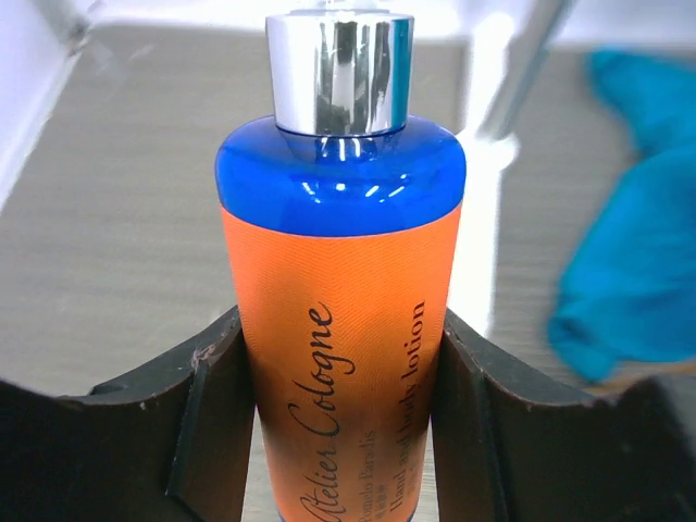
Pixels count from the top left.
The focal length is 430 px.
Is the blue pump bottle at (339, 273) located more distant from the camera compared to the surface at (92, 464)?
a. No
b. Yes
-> b
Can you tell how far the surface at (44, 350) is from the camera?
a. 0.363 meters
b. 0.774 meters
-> a
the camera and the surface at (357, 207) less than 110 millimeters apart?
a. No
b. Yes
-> b
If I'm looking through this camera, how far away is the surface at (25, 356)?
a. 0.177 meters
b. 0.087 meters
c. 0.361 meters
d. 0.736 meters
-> c
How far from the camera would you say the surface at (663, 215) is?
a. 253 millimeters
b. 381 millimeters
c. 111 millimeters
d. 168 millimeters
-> b
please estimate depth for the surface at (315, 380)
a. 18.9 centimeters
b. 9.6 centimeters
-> b
